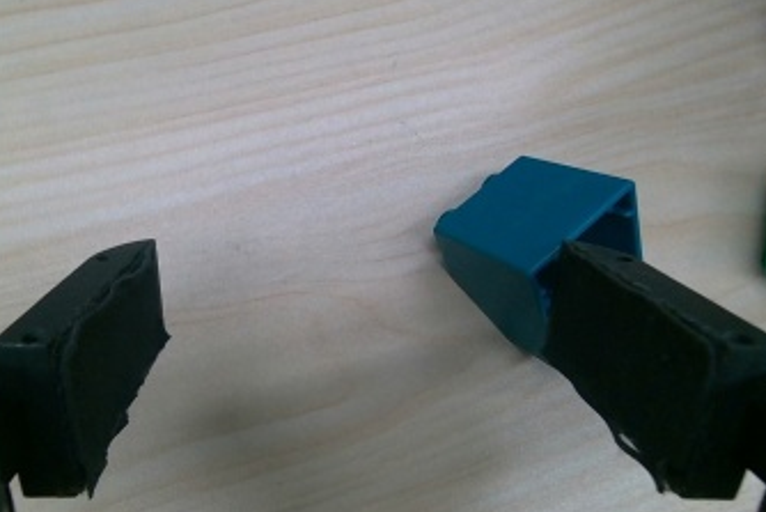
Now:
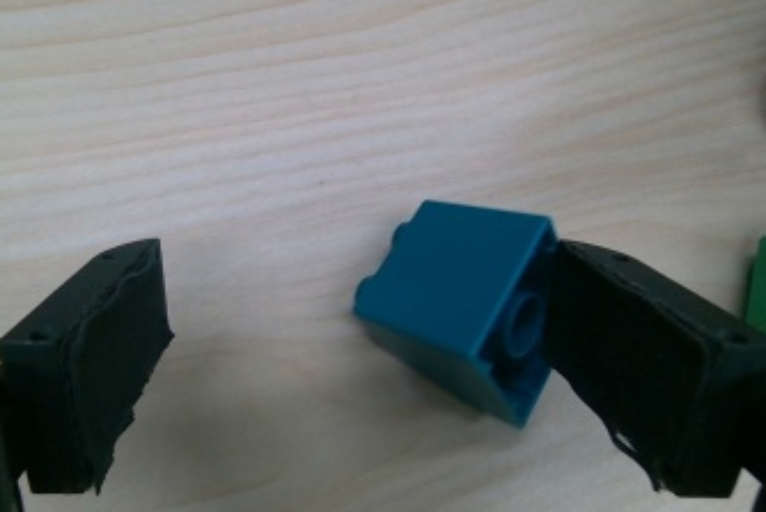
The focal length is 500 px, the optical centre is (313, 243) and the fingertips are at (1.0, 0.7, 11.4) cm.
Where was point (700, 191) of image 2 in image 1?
[722, 131]
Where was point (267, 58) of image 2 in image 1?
[312, 33]
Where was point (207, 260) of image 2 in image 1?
[273, 214]
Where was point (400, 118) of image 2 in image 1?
[437, 79]
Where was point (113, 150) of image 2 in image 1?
[181, 122]
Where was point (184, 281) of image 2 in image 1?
[253, 233]
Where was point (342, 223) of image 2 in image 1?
[392, 176]
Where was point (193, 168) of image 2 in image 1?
[254, 134]
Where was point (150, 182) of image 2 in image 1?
[216, 148]
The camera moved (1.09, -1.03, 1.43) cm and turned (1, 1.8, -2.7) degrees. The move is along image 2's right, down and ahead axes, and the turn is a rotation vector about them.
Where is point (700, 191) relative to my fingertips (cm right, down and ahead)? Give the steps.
Match in image 1: (722, 131)
Lens distortion: small
Without the rotation = (722, 131) rotated by (-1, -1.8, 2.7) degrees = (700, 161)
Disparity in y = 161 − 191 = -30 px
Pixels from centre = 161 − 243 = -82 px
Depth = (focal length × move down − pixels from centre × move ahead) ÷ disparity = (500 × (-1.03) − (-82) × 1.43) ÷ (-30) = (-515 − (-117.26)) ÷ (-30) = -397.74 ÷ (-30) = 13.3 cm
Right of the camera = (x − centre x) × depth ÷ focal length = (700 − 313) × 13.3 ÷ 500 = 10.3 cm
Down from the camera = (y − centre y) × depth ÷ focal length = (191 − 243) × 13.3 ÷ 500 = -1.4 cm
Offset = (right, down, depth) − fingertips = (10.3, -1.4, 13.3) − (1.0, 0.7, 11.4) = (9.3, -2.1, 1.9) cm
If I closed now, would that point be between the fingertips? no
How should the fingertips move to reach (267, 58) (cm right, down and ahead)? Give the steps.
Match in image 1: (312, 33)
Lens distortion: small
Without the rotation = (312, 33) rotated by (-1, -1.8, 2.7) degrees = (306, 43)
Disparity in x = 306 − 267 = 39 px
Pixels from centre = 306 − 313 = -7 px
Depth = (focal length × move right − pixels from centre × move ahead) ÷ disparity = (500 × 1.09 − (-7) × 1.43) ÷ 39 = (545 − (-10.01)) ÷ 39 = 555.01 ÷ 39 = 14.2 cm
Right of the camera = (x − centre x) × depth ÷ focal length = (267 − 313) × 14.2 ÷ 500 = -1.3 cm
Down from the camera = (y − centre y) × depth ÷ focal length = (58 − 243) × 14.2 ÷ 500 = -5.3 cm
Offset = (right, down, depth) − fingertips = (-1.3, -5.3, 14.2) − (1.0, 0.7, 11.4) = (-2.3, -6.0, 2.8) cm
If I closed now, would that point be between the fingertips? no
